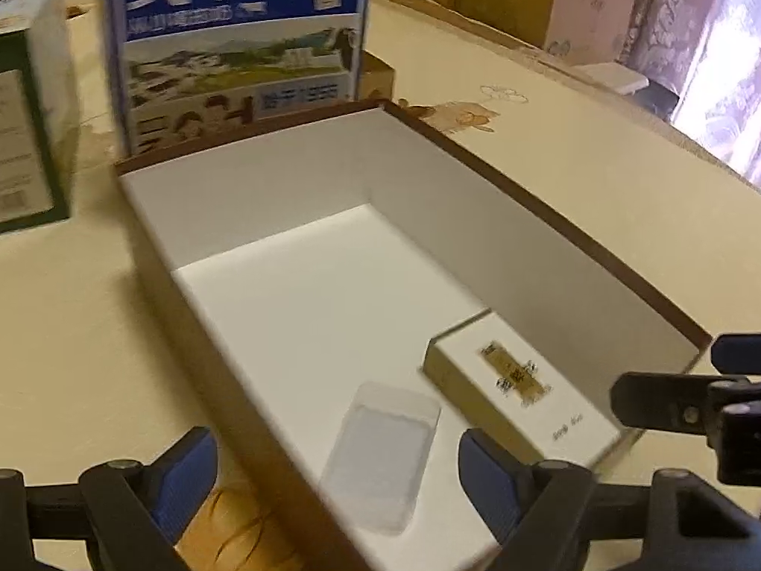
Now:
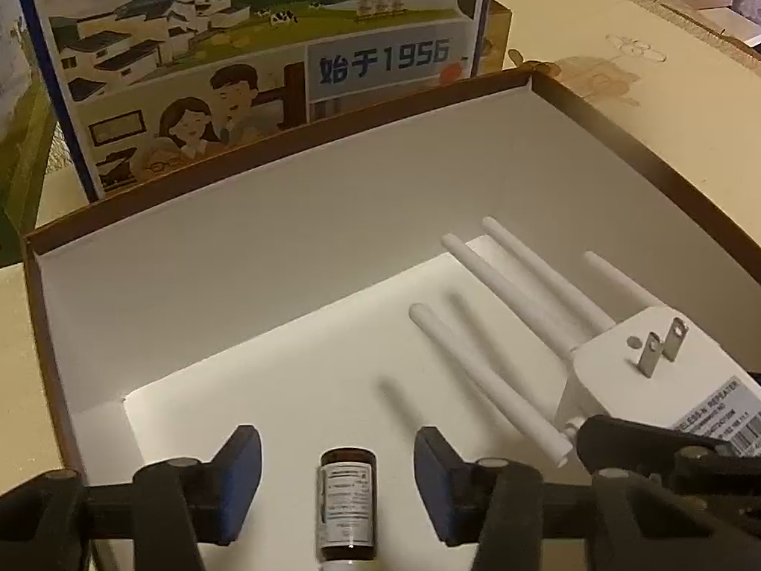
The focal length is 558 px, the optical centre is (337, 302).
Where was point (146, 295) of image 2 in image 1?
[166, 211]
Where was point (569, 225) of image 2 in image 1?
[408, 187]
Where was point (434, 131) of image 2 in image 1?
[324, 132]
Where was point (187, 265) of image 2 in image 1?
[190, 195]
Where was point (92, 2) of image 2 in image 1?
[148, 55]
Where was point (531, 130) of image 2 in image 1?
[383, 133]
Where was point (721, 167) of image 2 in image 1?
[552, 169]
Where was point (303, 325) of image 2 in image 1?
[250, 248]
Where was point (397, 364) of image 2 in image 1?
[305, 267]
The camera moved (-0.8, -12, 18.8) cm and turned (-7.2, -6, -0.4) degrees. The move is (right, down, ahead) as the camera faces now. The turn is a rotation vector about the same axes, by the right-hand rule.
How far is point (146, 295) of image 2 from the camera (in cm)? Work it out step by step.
Same point in image 1: (166, 211)
Lens distortion: too large to triangulate
Estimated depth ≈ 22.5 cm
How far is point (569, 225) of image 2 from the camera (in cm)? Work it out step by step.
Same point in image 1: (408, 187)
Lens distortion: too large to triangulate
Estimated depth ≈ 26.9 cm
